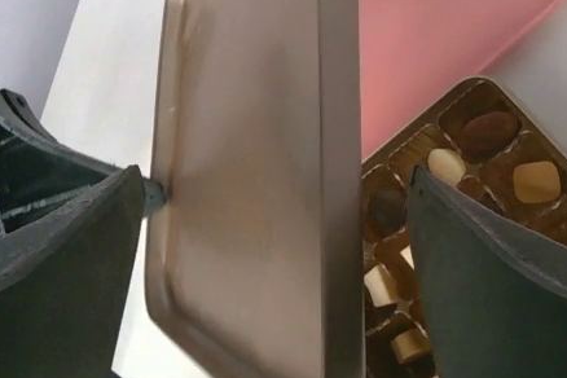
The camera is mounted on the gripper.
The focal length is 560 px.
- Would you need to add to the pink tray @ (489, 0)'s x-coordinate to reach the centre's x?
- no
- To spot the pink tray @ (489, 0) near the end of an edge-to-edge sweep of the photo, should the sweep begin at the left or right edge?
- left
